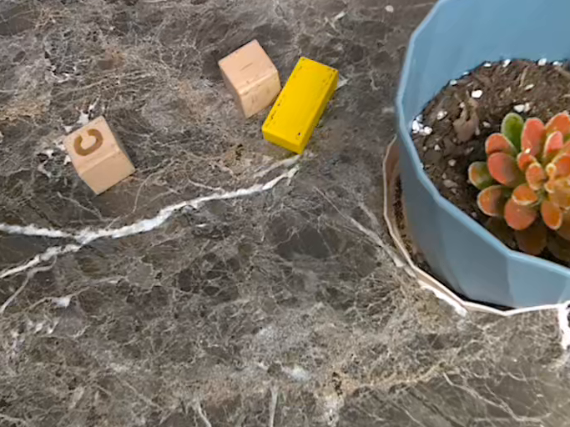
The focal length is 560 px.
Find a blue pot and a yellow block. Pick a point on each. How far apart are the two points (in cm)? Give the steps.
Blue pot: at (559, 9), depth ≈ 26.9 cm
Yellow block: at (309, 89), depth ≈ 37.0 cm
Gap in the image plane ≈ 12.0 cm
Depth gap = 37.0 - 26.9 = 10.1 cm
Distance = √(gap in the image plane² + depth gap²) = √(12.0² + 10.1²) = 15.7 cm
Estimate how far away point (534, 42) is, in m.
0.29
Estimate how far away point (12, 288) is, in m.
0.35
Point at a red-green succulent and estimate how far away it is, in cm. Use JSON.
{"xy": [548, 197], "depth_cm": 24.2}
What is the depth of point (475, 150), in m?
0.28
